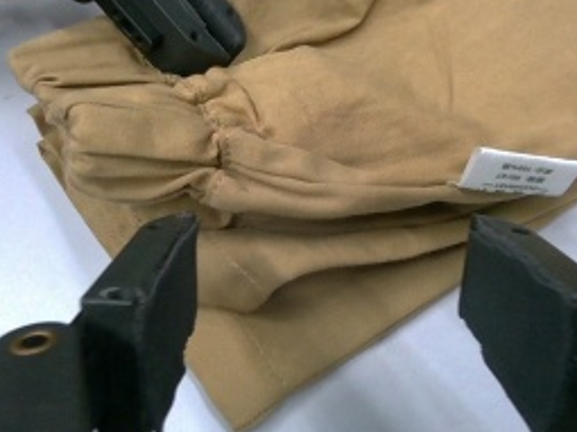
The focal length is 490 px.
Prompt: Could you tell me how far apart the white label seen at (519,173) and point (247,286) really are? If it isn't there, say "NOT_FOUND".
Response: 0.063 meters

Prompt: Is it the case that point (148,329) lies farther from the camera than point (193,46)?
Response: no

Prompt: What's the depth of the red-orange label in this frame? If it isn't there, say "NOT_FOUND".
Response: NOT_FOUND

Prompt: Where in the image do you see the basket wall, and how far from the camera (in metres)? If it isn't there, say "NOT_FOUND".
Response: NOT_FOUND

